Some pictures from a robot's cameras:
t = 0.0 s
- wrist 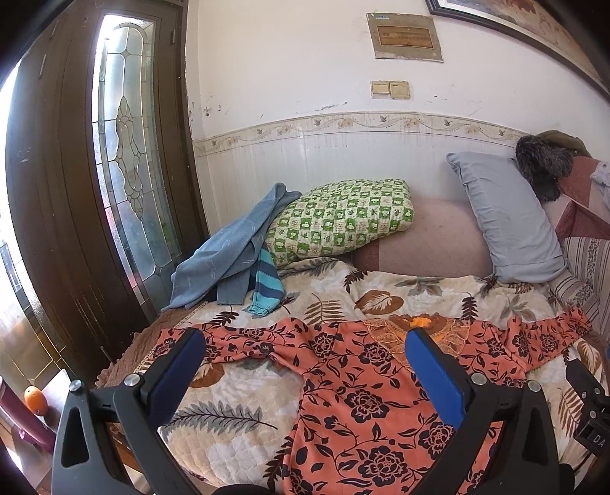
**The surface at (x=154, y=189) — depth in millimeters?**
around 915 mm

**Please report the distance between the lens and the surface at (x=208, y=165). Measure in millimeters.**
around 1206 mm

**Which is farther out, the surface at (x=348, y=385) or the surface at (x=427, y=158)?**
the surface at (x=427, y=158)

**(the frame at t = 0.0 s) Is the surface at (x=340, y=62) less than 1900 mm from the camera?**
yes

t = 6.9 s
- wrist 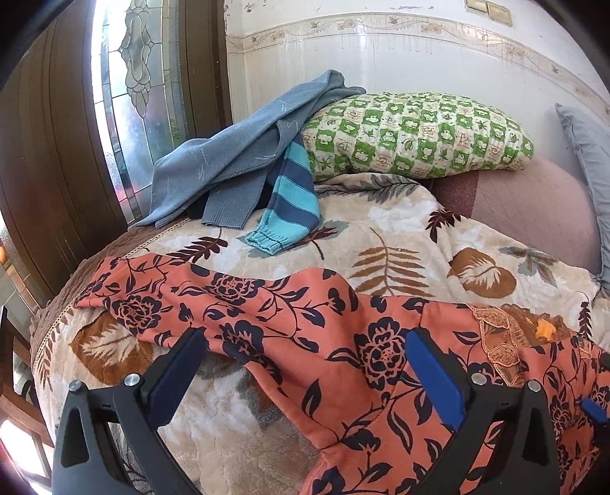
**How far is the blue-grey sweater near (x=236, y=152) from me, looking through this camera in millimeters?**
around 357 mm

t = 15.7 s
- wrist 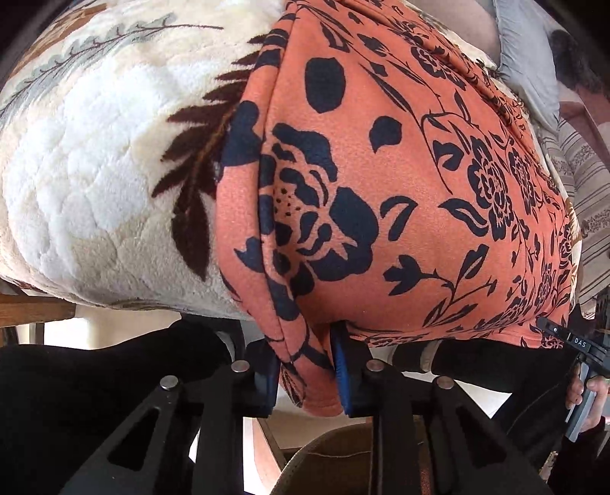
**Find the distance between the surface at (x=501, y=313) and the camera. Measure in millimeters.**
around 139 mm

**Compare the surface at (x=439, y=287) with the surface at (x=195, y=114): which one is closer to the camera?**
the surface at (x=195, y=114)

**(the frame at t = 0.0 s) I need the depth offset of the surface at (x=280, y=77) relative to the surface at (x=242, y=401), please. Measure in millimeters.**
around 506 mm

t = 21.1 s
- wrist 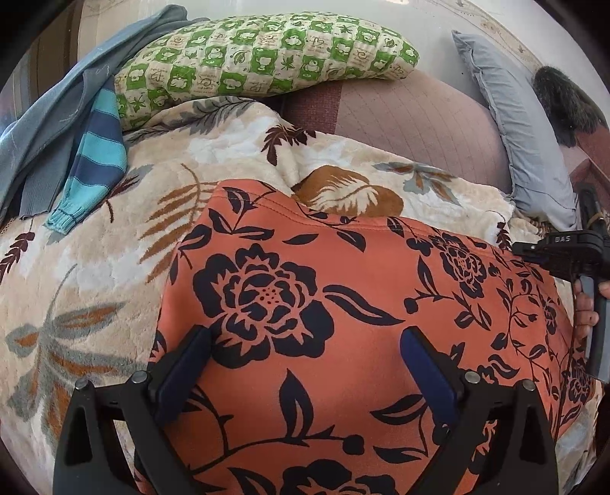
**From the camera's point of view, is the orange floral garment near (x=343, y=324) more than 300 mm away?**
no

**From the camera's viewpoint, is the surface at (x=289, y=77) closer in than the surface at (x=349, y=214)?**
no

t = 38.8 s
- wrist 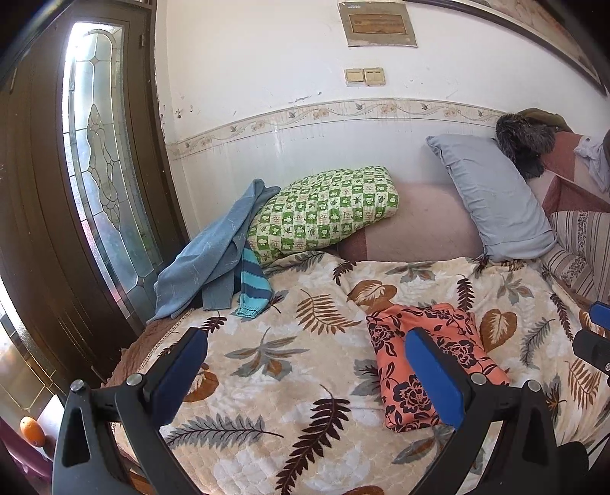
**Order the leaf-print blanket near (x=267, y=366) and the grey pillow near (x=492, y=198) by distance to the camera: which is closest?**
the leaf-print blanket

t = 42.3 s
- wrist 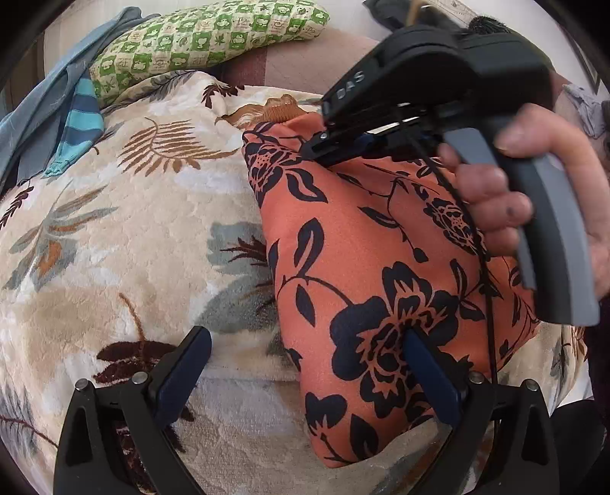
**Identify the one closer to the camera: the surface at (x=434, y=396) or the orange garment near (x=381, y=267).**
the surface at (x=434, y=396)

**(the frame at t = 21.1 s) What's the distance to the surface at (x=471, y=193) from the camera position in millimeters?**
around 334 mm

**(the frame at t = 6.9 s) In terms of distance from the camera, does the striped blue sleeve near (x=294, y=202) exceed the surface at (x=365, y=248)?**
yes

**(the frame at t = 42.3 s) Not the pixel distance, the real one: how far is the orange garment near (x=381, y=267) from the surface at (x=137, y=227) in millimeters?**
around 180 mm

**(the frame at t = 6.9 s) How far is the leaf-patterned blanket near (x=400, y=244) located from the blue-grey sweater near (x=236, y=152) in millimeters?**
around 309 mm

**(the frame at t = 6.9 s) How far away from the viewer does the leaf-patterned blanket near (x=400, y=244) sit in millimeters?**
around 340 mm

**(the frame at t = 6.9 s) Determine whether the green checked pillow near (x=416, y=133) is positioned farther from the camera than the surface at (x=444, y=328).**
yes

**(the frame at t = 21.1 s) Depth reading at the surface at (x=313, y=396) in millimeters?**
around 99 mm

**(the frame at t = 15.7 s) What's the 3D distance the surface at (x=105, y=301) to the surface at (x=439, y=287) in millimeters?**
around 172 mm

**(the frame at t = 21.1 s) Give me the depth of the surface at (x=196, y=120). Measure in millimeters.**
around 278 mm

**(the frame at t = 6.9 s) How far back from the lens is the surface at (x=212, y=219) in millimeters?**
around 389 mm

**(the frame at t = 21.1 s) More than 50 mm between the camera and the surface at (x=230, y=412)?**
yes

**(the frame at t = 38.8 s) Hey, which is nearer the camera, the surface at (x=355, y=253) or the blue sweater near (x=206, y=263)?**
the blue sweater near (x=206, y=263)

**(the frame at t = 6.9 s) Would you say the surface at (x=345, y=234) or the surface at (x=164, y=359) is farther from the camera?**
the surface at (x=345, y=234)

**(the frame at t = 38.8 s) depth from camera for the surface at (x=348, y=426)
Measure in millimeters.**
around 304 mm

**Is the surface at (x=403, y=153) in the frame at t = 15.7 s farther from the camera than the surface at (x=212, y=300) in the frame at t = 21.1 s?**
no

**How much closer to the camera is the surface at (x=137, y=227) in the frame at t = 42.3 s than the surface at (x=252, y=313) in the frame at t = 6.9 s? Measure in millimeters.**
73 mm

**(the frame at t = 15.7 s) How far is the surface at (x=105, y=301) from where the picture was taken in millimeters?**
around 88 mm

